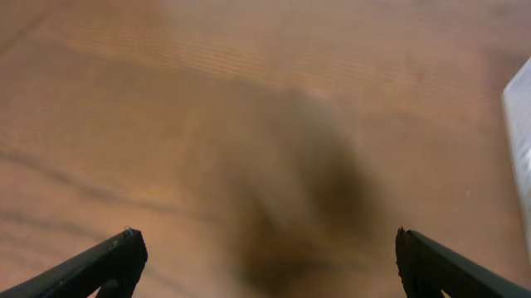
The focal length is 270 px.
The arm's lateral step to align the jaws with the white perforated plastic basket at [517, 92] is 0.283 meters to the right.
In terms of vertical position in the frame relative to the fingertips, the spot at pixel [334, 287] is further down.
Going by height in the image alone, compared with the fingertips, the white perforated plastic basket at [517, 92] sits higher.
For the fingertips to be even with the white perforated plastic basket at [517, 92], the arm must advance 0.230 meters.
